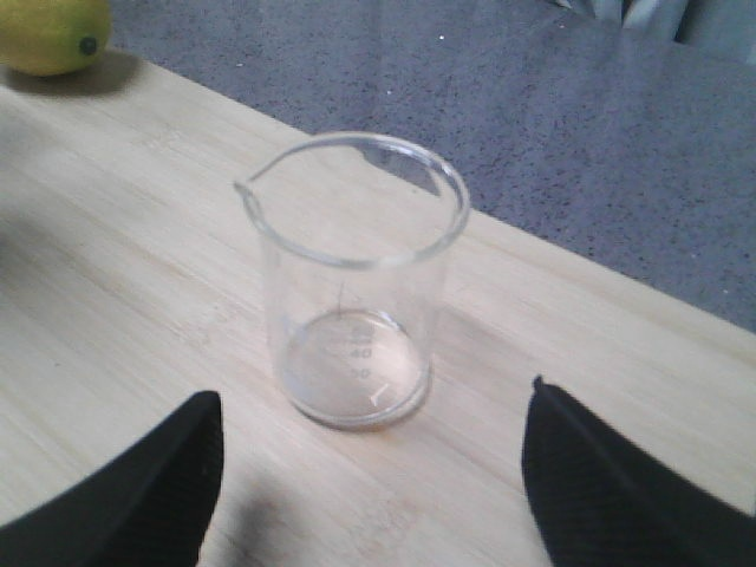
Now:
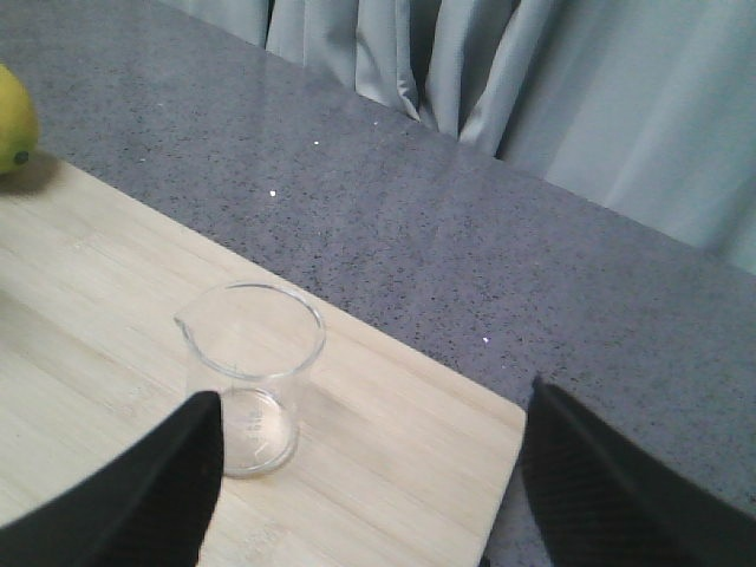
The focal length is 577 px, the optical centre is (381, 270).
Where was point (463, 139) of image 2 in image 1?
[630, 23]
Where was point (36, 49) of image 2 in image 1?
out of view
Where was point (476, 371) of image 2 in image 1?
[686, 297]
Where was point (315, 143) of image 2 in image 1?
[441, 38]
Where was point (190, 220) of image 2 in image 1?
[292, 124]
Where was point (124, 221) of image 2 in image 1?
[210, 119]
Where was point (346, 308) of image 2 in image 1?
[490, 215]
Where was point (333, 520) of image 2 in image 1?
[491, 503]
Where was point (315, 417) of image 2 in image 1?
[455, 351]
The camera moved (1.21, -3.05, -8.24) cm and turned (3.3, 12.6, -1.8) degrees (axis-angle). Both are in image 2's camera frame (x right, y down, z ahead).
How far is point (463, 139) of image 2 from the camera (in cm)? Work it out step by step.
In image 1: (630, 23)
Lens distortion: small
Corrected for the turn = (630, 23) rotated by (-3.3, -12.6, 1.8) degrees = (493, 82)
Shift in y = 82 − 139 = -57 px
Pixels from centre = 82 − 270 = -188 px
Depth = (focal length × move down − pixels from centre × move ahead) / shift = (577 × (-3.05) − (-188) × (-8.24)) / (-57) = (-1759.85 − 1549.12) / (-57) = -3308.97 / (-57) = 58.1 cm
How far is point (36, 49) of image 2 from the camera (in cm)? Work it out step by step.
In image 1: out of view, so can't triangulate
Estimated depth ≈ 52.0 cm
